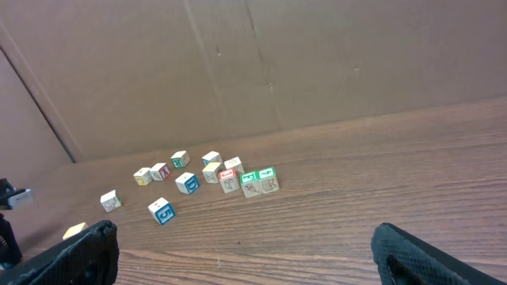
Is the width of the blue-edged cube at pixel (161, 209) under 0.01 m? Yes or no?
No.
To place the whitish cube at pixel (250, 185) at the blue-edged cube at pixel (161, 209), which direction across the image would it travel, left or right?
Left.
what's the camera-frame offset from the pale cube at pixel (227, 176) to the blue-edged cube at pixel (161, 209) (left/right, up/down, forward/back)? Report lengths in meters.
0.112 m left, 0.053 m down, 0.025 m back.
